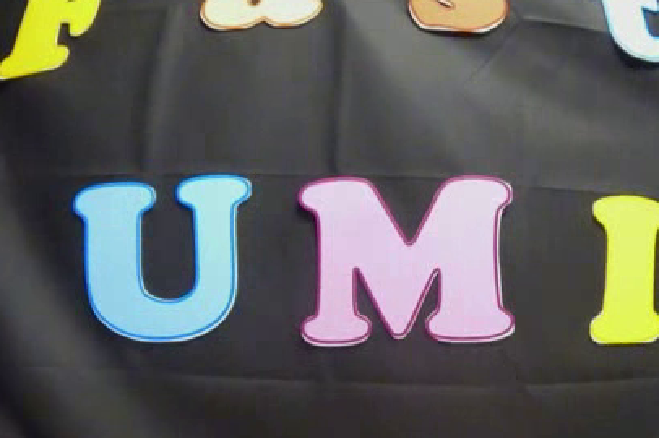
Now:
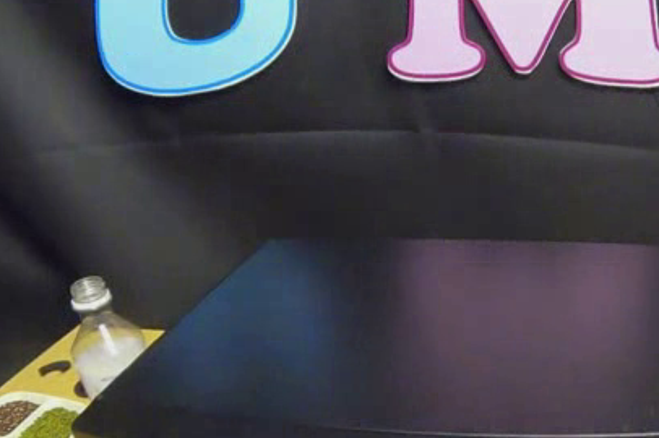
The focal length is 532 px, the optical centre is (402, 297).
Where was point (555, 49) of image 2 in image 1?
[422, 318]
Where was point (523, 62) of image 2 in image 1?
[399, 330]
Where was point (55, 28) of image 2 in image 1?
[51, 255]
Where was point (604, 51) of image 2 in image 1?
[459, 316]
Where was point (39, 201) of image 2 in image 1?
[36, 401]
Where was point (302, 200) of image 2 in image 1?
[237, 426]
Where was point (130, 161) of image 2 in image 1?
[109, 383]
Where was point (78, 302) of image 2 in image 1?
out of view
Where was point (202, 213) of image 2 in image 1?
[162, 428]
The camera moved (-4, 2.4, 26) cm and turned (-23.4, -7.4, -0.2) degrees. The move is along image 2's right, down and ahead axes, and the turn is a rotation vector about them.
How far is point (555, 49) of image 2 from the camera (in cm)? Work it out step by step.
Match in image 1: (422, 318)
Lens distortion: too large to triangulate
Depth by eye ≈ 56.5 cm
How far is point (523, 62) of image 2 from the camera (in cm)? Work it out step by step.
Match in image 1: (399, 330)
Lens distortion: too large to triangulate
Depth by eye ≈ 57.4 cm
